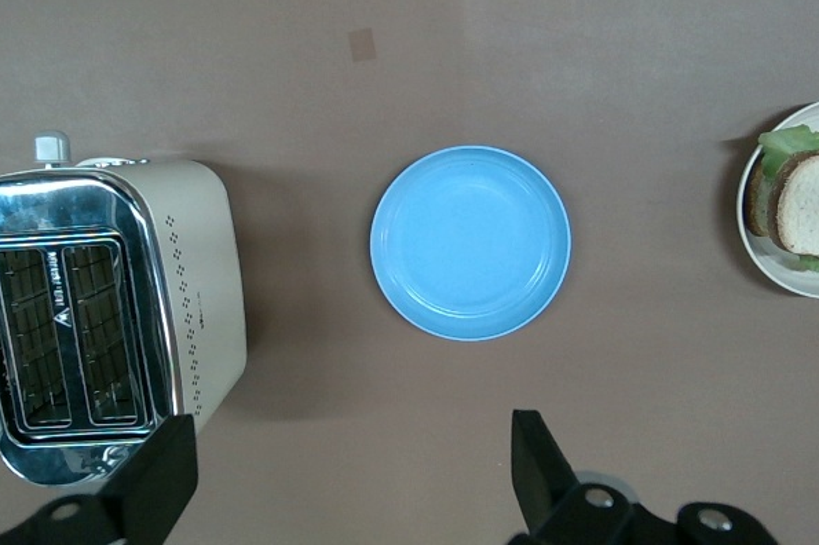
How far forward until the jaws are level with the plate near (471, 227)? 382 mm
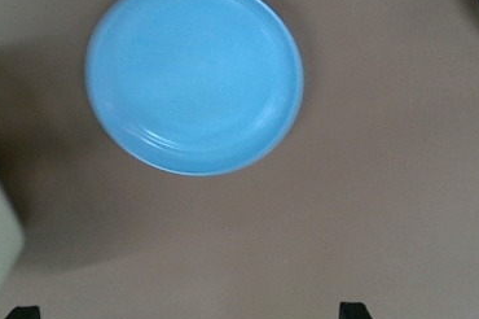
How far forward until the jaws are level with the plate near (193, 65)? 321 mm
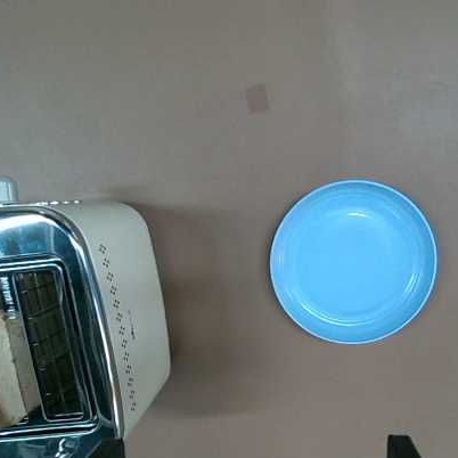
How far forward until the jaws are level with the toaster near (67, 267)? 215 mm
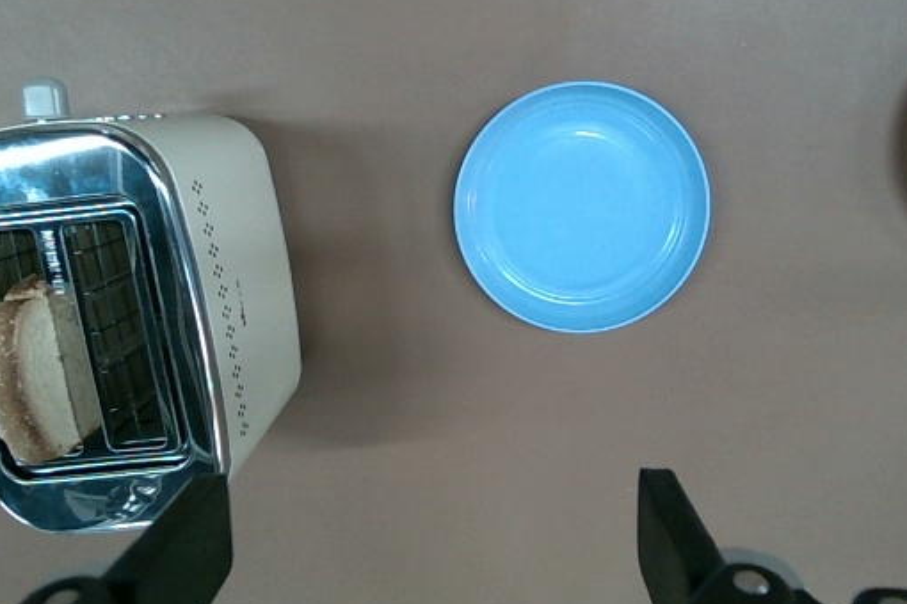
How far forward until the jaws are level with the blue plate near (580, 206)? 391 mm
